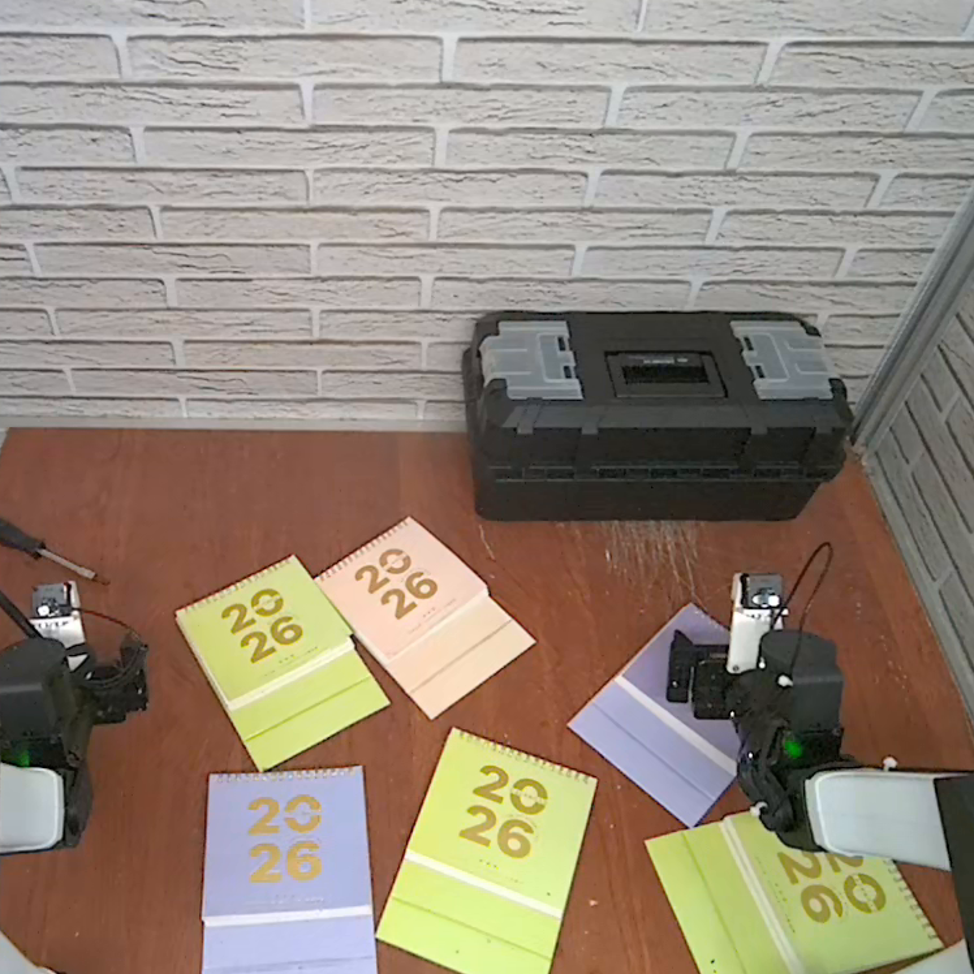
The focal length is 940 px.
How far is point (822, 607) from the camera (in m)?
1.07
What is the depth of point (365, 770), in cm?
92.5
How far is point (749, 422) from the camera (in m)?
1.01
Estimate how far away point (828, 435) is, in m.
1.02
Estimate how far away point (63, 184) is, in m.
1.01
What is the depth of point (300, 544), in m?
1.11
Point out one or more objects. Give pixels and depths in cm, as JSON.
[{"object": "black plastic toolbox", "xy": [572, 414], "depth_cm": 101.4}, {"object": "black handled screwdriver", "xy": [3, 533], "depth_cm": 110.9}]
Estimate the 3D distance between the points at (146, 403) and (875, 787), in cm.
95.3
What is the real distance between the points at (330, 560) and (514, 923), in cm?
43.6
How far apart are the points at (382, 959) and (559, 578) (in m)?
0.46
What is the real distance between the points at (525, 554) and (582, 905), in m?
0.40
